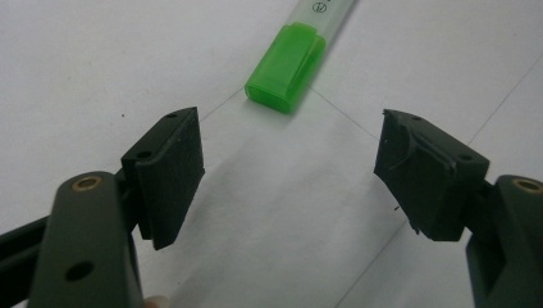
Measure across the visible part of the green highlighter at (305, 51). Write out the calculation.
Actual size ≈ 2.5 cm
Endpoints: (277, 34), (321, 61)
Size in pixels = √((321 - 277)² + (61 - 34)²) = 52 px
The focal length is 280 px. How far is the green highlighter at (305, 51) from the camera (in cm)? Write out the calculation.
Distance from the camera = focal length × actual size / size in pixels = 280 × 2.5 / 52 = 13.5 cm
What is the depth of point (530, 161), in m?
0.117
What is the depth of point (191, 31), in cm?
15.4
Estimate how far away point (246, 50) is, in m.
0.147
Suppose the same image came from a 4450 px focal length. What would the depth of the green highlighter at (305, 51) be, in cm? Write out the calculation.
Distance from the camera = focal length × actual size / size in pixels = 4450 × 2.5 / 52 = 213.9 cm
